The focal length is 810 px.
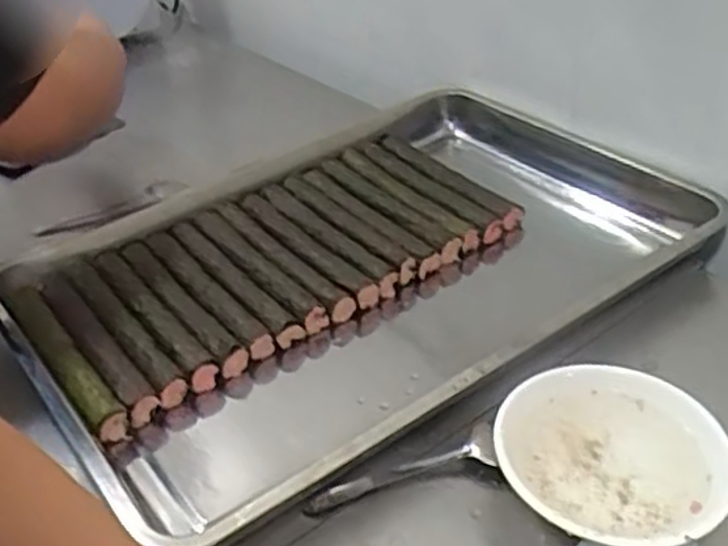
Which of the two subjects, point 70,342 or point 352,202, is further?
point 352,202

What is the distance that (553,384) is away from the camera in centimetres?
56.4

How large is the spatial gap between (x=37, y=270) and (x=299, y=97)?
488mm

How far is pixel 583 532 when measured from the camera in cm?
47.1

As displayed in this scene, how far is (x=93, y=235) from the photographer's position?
2.600 feet

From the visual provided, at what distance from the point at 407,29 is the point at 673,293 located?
57.1 centimetres

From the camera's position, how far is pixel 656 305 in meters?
0.72

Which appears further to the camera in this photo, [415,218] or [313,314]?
[415,218]

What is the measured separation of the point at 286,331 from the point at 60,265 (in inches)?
9.55

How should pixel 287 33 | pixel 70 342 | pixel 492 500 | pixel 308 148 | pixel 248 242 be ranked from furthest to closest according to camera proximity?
pixel 287 33 > pixel 308 148 > pixel 248 242 > pixel 70 342 > pixel 492 500

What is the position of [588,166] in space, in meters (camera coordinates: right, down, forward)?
(0.228, -0.108, 0.826)

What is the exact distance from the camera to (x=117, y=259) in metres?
0.75

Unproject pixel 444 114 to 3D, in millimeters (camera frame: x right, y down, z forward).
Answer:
(93, -183, 935)

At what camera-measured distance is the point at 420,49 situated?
111.9cm

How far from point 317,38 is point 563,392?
2.825ft

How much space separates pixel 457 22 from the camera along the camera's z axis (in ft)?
3.38

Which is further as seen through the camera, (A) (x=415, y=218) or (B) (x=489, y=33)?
(B) (x=489, y=33)

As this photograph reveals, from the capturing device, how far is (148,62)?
1295mm

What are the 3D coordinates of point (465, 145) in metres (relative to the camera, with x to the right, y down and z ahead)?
(0.116, -0.146, 0.931)

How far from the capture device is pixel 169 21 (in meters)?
1.44

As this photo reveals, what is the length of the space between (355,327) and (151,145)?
50.9cm

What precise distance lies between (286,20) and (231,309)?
29.79 inches

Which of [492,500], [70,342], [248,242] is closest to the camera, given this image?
[492,500]
